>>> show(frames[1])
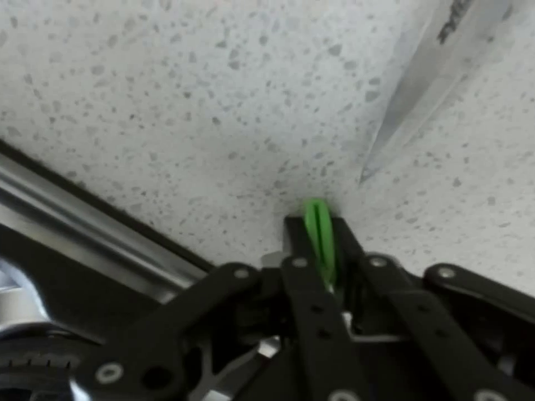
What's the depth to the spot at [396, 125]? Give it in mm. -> 144 mm
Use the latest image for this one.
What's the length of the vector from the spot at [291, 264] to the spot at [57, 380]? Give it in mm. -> 162 mm
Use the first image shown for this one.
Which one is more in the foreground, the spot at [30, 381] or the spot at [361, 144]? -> The spot at [361, 144]
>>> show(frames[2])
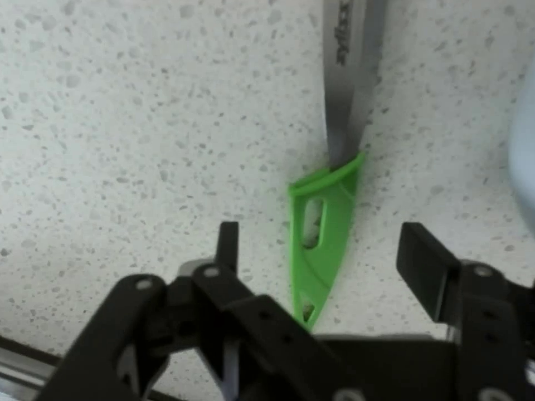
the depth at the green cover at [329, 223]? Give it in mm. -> 175 mm
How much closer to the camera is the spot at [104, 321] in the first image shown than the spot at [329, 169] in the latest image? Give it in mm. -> 29 mm
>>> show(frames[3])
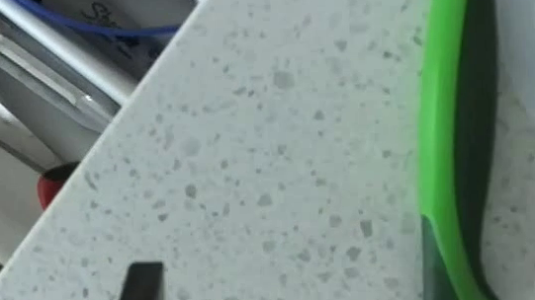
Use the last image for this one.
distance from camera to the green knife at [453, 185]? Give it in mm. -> 203 mm
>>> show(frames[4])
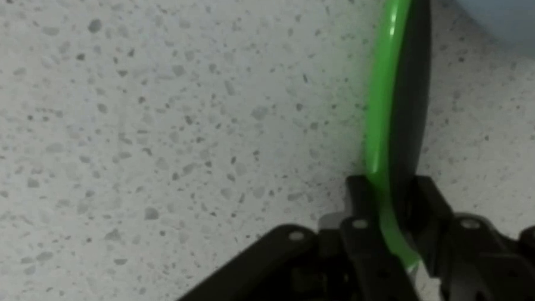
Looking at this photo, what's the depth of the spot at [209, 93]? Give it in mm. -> 149 mm
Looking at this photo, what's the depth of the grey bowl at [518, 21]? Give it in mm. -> 120 mm
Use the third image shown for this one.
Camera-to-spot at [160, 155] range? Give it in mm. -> 209 mm
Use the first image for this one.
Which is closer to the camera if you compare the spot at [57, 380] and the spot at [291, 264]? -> The spot at [291, 264]
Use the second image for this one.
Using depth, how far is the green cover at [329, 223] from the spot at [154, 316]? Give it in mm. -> 92 mm
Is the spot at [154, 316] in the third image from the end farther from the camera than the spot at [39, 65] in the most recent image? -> No
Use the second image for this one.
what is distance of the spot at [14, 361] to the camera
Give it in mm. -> 193 mm
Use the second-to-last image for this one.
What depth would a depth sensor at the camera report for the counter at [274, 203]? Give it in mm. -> 212 mm
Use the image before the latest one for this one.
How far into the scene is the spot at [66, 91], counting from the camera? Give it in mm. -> 351 mm
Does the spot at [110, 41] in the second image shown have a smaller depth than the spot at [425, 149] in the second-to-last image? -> Yes
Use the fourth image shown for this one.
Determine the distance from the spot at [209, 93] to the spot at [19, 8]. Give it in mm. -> 58 mm
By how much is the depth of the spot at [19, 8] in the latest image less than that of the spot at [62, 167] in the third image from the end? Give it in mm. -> 21 mm
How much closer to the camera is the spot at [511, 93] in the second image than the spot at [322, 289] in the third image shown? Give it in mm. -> 54 mm
